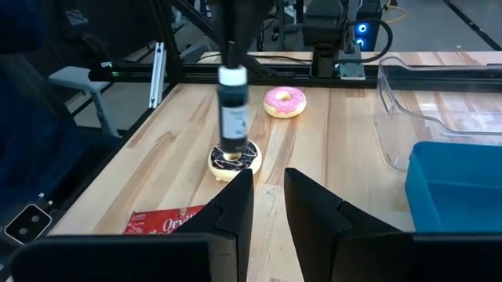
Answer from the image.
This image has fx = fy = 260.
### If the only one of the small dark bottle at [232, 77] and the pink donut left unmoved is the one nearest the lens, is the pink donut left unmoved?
no

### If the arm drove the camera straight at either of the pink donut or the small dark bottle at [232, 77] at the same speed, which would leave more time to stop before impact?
the pink donut

